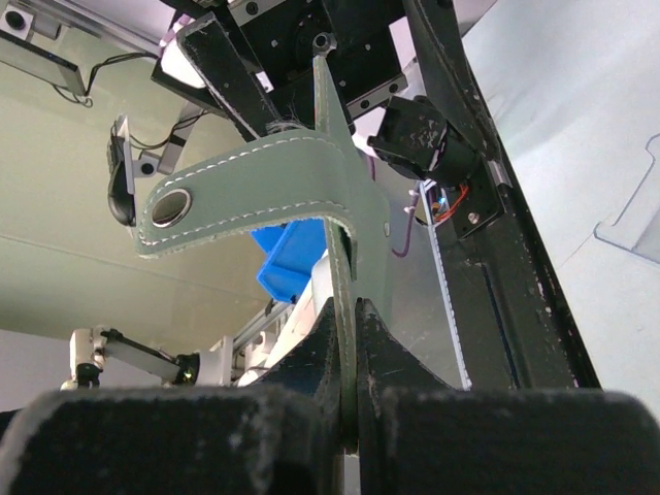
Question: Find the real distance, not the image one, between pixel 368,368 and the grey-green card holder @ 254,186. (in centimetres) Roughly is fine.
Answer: 5 cm

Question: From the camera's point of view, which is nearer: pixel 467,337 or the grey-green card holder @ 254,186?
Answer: the grey-green card holder @ 254,186

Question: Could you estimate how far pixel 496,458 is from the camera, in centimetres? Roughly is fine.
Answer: 3 cm

